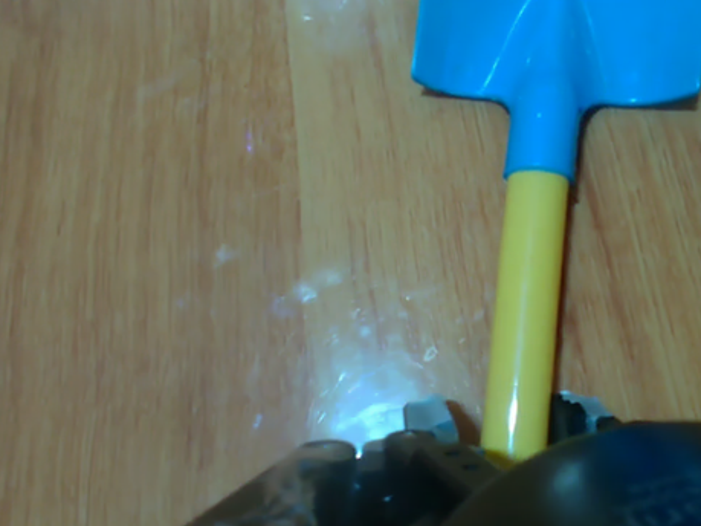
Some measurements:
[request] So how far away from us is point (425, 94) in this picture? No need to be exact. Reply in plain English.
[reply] Maybe 0.25 m.
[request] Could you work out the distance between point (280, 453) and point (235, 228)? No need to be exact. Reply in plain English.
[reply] That's roughly 0.08 m.
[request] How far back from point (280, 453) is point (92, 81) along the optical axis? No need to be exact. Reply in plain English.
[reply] Roughly 0.05 m farther from the camera.
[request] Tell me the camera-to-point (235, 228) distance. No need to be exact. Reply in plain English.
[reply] Depth: 0.26 m.
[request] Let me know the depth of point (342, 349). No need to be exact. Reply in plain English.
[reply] Maybe 0.24 m.
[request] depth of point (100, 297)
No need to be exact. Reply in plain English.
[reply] 0.26 m, roughly.
